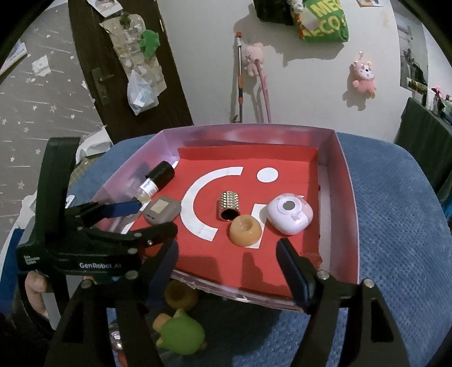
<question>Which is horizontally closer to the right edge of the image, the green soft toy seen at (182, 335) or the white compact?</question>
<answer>the white compact</answer>
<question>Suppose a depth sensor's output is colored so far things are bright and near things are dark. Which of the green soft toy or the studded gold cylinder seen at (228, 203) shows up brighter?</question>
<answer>the studded gold cylinder</answer>
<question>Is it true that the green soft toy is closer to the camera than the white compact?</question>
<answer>yes</answer>
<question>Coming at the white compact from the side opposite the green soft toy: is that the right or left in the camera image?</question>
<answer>right</answer>
